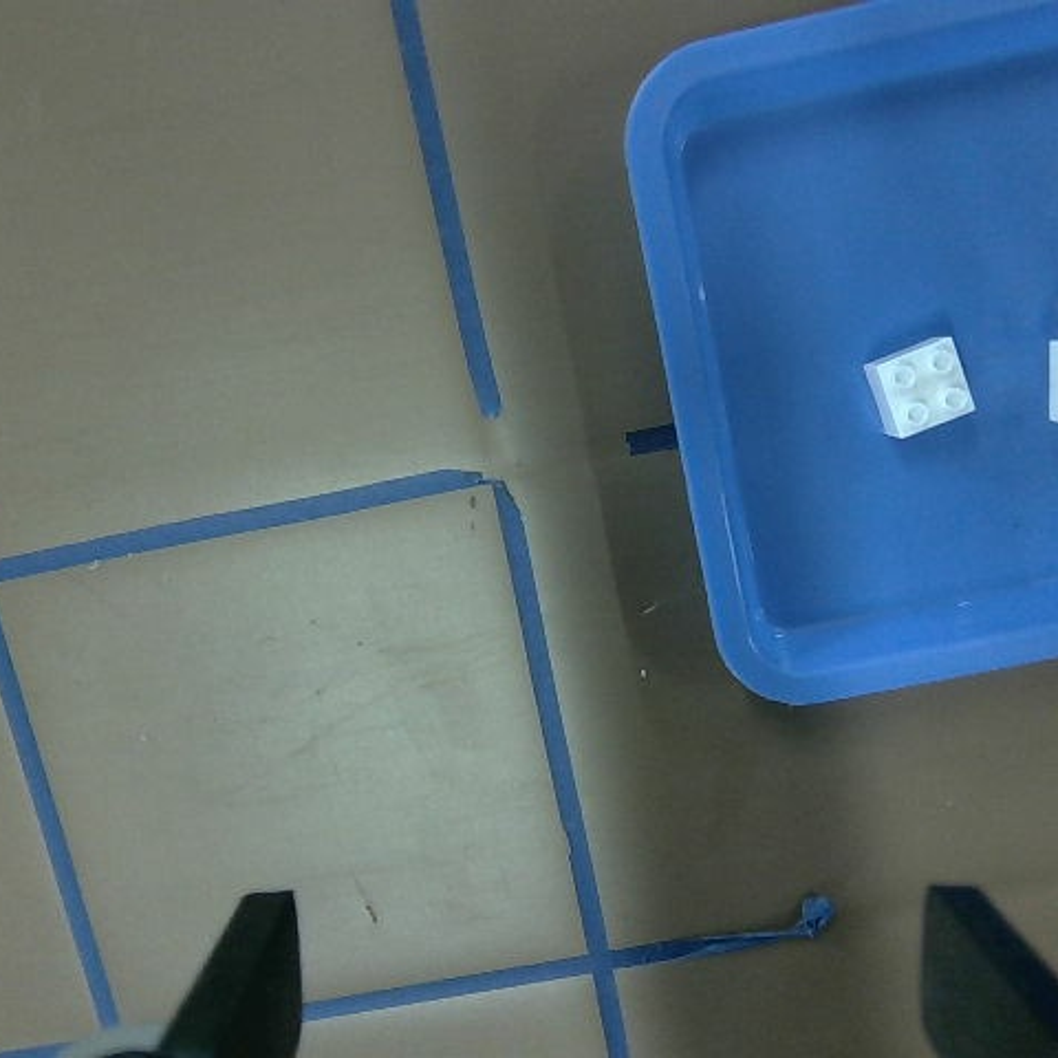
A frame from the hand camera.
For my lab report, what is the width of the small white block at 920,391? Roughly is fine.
Maybe 0.03 m.
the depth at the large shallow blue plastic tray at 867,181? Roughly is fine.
Approximately 0.42 m.
